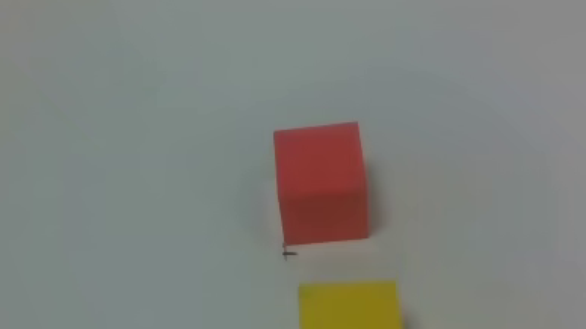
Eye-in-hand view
Query: Between the red block at column 320, row 174 and the yellow cube at column 351, row 328, what's the distance? Report lengths in centimeters. Answer in JSON.
Result: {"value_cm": 8.1}
Query: Is the breadth of the red block at column 320, row 174 smaller than 1.8 centimetres? Answer in JSON.
Result: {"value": false}
